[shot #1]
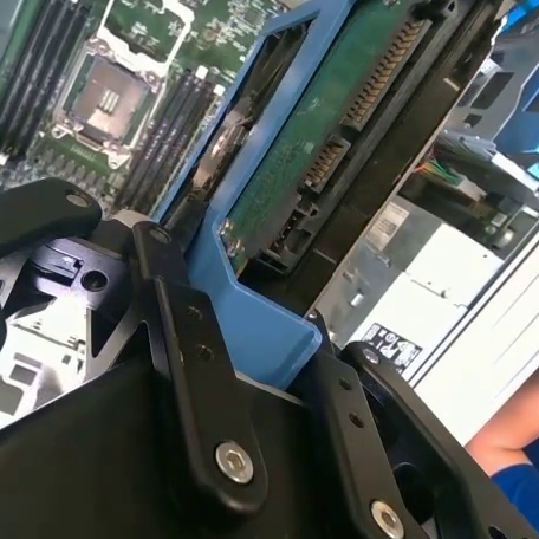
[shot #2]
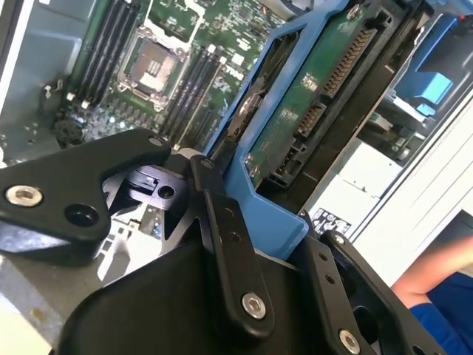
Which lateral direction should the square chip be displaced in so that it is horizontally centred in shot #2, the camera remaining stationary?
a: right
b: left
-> a
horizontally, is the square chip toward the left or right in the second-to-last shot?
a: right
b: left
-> b
